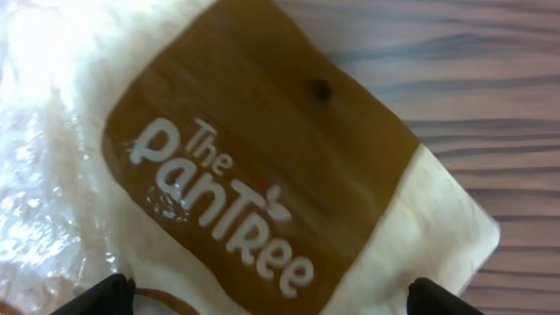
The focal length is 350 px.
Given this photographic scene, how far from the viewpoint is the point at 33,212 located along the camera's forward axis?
11.2 cm

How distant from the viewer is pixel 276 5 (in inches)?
4.05

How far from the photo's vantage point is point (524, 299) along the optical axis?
113 mm

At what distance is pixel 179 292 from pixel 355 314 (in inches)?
2.26

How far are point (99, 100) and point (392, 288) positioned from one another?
11.1 cm

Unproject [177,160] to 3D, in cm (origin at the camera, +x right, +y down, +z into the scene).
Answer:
(-3.2, 0.1, 10.8)

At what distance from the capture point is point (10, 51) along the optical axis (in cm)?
10.9

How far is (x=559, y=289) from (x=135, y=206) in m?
0.142

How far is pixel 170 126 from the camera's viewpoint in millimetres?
107

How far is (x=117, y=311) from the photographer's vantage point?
0.277ft

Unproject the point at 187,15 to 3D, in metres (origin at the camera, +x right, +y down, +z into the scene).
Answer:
(-0.027, -0.042, 0.103)

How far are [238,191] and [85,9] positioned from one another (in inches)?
2.86

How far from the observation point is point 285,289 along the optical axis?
109mm

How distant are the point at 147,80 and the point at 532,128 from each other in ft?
0.389

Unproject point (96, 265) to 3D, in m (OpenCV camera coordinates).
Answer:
(-0.059, 0.035, 0.109)

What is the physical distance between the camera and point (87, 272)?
4.32 inches

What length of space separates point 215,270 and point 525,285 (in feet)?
0.337

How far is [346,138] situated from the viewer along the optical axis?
10.6cm
